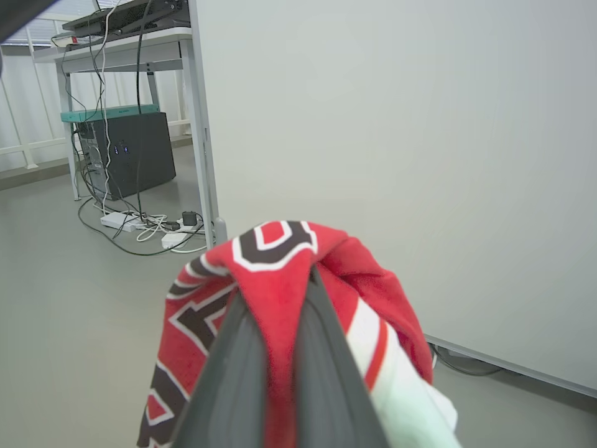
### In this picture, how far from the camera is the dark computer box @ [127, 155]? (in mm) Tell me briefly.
Looking through the camera, the dark computer box @ [127, 155] is about 1789 mm away.

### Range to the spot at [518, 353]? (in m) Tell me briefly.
The spot at [518, 353] has a depth from the camera of 0.631 m.

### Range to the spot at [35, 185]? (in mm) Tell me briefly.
From the lens, the spot at [35, 185] is about 2191 mm away.

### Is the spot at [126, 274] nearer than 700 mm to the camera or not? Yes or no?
No.

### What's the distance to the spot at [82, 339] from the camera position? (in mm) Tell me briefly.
From the lens, the spot at [82, 339] is about 791 mm away.

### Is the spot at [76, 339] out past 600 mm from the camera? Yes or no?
Yes.

